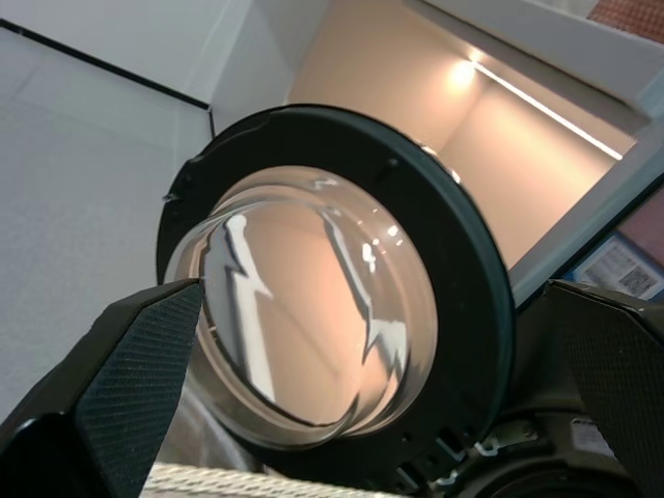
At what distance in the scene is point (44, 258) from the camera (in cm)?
77.3

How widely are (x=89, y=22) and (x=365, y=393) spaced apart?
5.089 ft

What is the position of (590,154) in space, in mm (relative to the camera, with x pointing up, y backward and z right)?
(88, -353, 229)

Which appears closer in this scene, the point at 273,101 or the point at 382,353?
the point at 382,353

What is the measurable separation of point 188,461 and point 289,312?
1.365 ft

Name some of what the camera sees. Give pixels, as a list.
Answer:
- round glass door (310, 312)

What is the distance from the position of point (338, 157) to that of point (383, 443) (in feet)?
0.96

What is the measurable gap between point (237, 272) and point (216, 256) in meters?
0.03

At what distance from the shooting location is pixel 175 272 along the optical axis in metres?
0.41

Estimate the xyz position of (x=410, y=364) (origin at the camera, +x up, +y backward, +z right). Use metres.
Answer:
(-0.102, -0.373, 0.074)

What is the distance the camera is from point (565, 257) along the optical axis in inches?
14.34

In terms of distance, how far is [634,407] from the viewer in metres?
0.08

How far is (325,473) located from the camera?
1.523ft

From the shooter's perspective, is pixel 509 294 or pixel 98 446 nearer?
pixel 98 446

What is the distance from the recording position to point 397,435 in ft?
1.34

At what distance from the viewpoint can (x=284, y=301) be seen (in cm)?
39.0

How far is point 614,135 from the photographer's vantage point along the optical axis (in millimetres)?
334

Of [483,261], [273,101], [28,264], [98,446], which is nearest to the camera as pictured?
[98,446]
